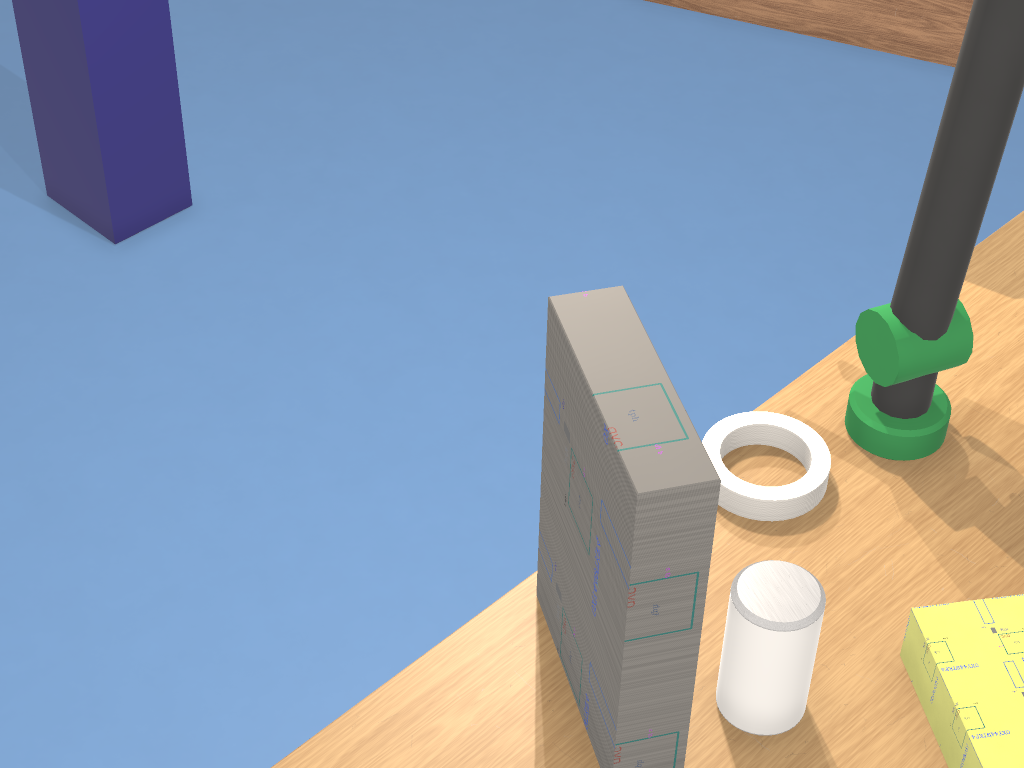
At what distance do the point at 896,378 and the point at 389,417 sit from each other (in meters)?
1.512

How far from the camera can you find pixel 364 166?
11.280 ft

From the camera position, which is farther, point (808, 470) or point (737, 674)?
point (808, 470)

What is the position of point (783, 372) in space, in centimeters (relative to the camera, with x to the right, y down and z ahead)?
(44.6, -1.9, 301.2)

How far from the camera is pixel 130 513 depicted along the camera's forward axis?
8.990 ft

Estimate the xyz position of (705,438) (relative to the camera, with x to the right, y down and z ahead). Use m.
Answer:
(0.162, 0.046, 1.534)

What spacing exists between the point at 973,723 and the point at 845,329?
1.871 meters

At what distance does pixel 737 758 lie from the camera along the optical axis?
1315mm

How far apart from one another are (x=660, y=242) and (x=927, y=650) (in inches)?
78.60

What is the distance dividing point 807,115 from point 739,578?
2447 mm

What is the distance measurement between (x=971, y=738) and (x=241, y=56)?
2765mm

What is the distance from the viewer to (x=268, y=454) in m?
2.842

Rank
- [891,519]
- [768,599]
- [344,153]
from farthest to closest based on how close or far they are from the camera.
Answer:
[344,153] → [891,519] → [768,599]

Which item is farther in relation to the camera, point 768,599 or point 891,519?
point 891,519

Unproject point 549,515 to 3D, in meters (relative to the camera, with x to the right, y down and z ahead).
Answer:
(0.027, 0.096, 1.337)

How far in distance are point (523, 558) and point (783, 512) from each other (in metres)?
1.222

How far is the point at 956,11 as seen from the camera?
366.8 centimetres

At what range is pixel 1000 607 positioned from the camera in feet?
4.446

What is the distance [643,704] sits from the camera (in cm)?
122.8

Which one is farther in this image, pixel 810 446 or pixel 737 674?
pixel 810 446

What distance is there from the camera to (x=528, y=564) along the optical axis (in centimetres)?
267.6

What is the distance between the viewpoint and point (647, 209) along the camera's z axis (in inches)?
131.90

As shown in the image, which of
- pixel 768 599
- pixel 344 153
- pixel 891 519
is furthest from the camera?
pixel 344 153
